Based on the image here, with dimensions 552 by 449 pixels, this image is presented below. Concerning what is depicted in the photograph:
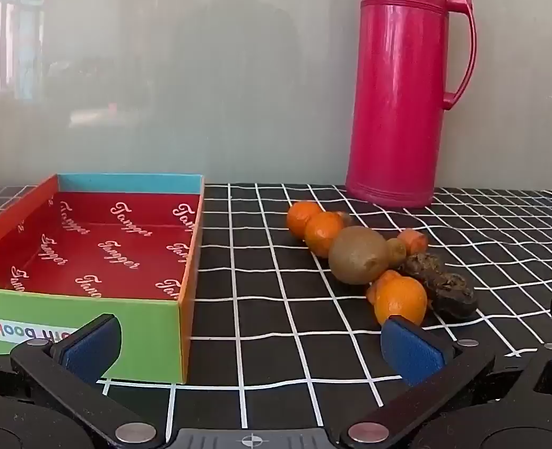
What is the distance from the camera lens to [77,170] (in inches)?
22.78

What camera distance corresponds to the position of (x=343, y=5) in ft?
1.77

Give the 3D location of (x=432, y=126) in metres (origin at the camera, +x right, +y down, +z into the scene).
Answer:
(0.216, -0.134, 0.504)

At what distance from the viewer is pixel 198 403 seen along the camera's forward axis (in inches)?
7.83

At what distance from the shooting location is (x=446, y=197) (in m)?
0.58

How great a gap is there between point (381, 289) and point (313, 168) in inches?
15.02

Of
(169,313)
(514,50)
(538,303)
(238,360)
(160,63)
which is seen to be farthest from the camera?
(514,50)

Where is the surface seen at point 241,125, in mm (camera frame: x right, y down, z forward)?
(-52, -151, 590)

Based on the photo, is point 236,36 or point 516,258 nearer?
point 516,258

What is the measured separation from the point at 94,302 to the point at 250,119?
1.508ft

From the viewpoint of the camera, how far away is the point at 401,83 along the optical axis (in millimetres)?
479

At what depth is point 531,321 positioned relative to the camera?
27.8 centimetres

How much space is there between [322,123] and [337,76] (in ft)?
0.25

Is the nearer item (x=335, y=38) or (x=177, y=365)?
(x=177, y=365)

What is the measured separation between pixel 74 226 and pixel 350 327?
308 mm

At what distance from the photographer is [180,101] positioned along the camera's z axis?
56.5cm

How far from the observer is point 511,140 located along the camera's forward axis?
649mm
